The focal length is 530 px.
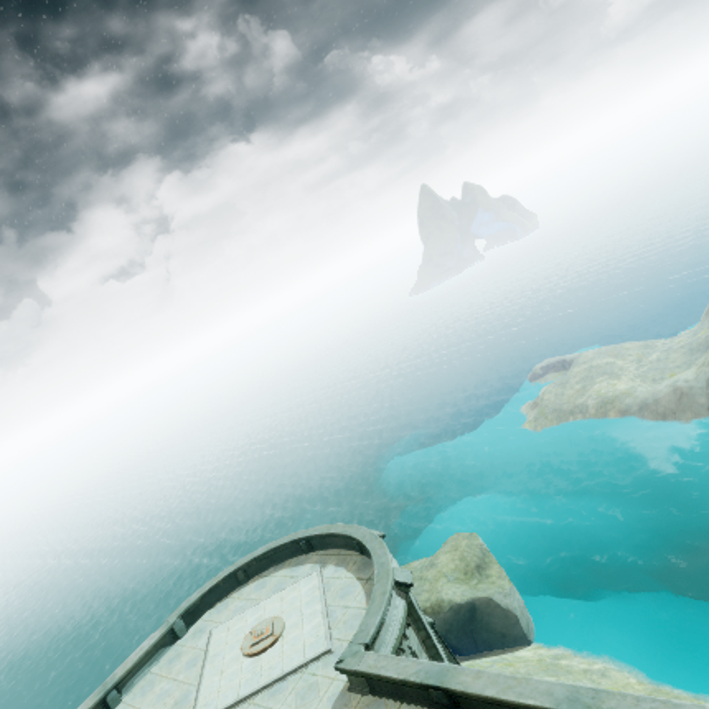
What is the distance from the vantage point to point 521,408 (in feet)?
193

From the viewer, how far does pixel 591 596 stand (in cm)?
3693

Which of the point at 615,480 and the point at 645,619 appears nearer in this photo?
the point at 645,619

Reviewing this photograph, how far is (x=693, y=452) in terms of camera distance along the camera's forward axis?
41673 millimetres

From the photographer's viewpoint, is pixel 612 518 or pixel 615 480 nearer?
pixel 612 518

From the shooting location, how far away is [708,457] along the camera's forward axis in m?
40.9

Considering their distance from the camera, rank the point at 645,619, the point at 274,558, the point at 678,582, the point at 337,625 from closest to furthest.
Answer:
the point at 337,625 → the point at 274,558 → the point at 645,619 → the point at 678,582

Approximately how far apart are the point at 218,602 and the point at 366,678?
41.4 feet

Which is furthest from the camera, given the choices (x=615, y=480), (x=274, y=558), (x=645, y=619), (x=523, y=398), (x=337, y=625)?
(x=523, y=398)

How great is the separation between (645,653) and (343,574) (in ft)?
50.3

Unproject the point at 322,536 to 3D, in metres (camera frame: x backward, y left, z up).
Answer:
(-26.68, 1.77, -8.67)

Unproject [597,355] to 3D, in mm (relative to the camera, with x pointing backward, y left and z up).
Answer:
(-57802, -24556, 308)

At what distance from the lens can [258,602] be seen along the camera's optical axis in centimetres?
2502

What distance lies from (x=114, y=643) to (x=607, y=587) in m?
57.5

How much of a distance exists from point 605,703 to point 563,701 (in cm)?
90

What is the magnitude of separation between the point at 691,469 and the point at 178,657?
3616cm

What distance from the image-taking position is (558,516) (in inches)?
1667

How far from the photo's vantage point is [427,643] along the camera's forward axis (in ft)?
70.1

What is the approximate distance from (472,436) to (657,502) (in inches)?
770

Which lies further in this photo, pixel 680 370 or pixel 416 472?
pixel 416 472

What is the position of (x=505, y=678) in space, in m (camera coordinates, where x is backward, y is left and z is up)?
(-14.48, -3.56, -7.86)

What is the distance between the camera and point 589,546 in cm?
4040

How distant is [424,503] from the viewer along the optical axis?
58228mm
